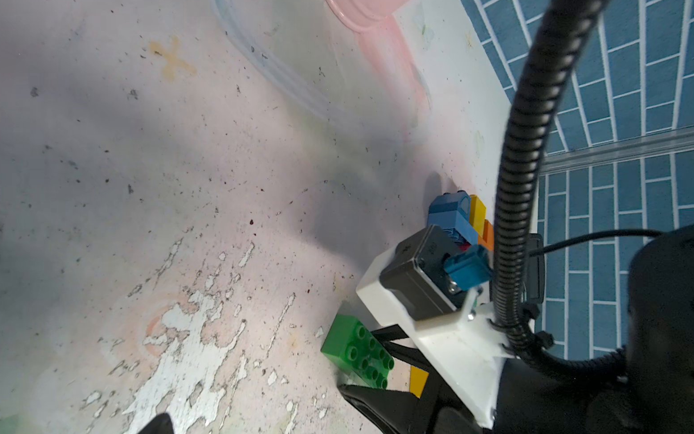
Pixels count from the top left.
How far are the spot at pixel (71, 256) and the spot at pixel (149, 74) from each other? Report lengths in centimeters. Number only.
9.1

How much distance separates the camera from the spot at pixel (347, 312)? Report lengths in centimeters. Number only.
24.3

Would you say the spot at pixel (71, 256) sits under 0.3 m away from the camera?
yes

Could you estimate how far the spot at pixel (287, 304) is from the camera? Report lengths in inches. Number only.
7.8

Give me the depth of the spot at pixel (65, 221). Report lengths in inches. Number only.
4.4

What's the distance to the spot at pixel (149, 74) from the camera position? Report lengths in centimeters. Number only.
14.4

